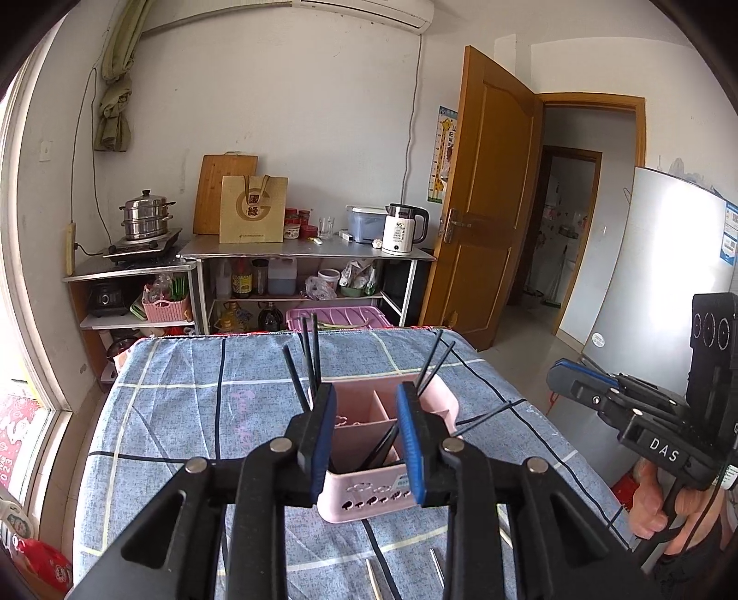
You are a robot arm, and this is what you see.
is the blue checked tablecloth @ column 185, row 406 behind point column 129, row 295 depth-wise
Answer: No.
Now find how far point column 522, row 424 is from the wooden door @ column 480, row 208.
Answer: 128.9 cm.
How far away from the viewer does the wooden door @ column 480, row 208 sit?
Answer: 138.3 cm.
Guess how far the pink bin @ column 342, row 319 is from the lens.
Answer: 150.3 cm.
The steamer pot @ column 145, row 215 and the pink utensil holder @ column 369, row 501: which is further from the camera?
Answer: The steamer pot.
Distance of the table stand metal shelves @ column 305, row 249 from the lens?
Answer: 121.6 cm.
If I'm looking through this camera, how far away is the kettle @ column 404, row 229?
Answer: 126.0 cm.
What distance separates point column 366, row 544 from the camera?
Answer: 23.8 cm.
